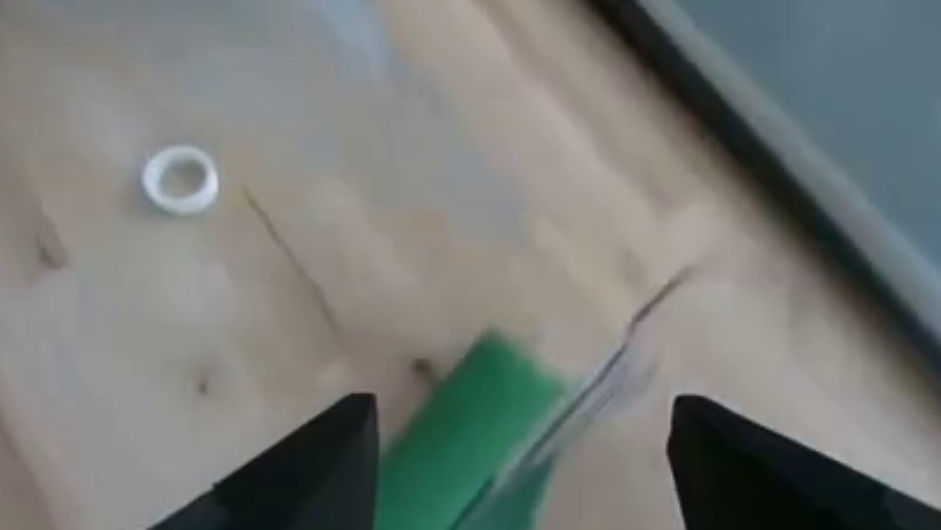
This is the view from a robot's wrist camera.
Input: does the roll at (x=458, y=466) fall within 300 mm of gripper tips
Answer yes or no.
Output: yes
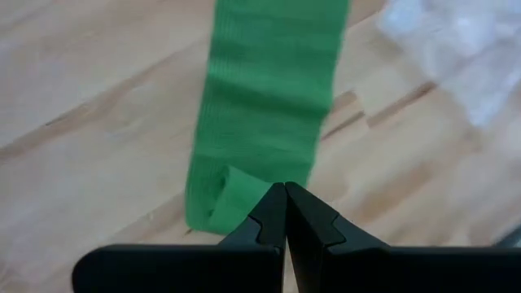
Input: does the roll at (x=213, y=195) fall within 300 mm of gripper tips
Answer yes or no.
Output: yes
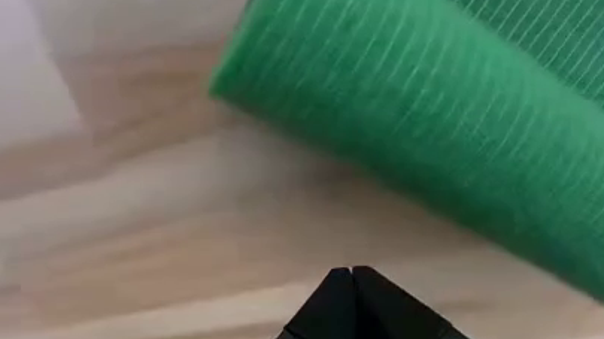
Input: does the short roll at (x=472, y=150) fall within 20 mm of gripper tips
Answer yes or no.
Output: no
